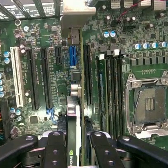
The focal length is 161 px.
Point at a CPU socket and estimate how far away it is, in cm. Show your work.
Location: (148, 102)
Edge pixels: (148, 78), (152, 133)
Span in pixels = sqrt((152 - 148)^2 + (133 - 78)^2) = 55 px
Actual span: about 8.6 cm
Depth = focal length * actual span / span in pixels = 161 * 8.6 / 55 = 25.2 cm
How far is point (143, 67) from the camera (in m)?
0.24
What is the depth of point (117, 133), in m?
0.25
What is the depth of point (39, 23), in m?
0.23
